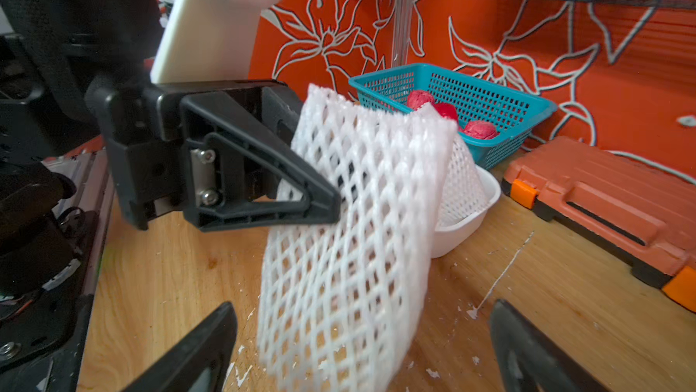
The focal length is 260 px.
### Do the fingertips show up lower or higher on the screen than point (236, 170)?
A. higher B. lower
B

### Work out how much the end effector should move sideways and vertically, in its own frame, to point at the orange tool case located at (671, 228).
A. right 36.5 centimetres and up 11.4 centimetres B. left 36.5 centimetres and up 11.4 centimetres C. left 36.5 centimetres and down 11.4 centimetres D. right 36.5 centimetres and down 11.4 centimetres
D

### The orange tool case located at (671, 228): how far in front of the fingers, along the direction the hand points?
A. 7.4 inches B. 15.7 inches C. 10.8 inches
A

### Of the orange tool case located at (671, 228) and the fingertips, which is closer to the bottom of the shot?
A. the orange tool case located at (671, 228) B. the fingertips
B

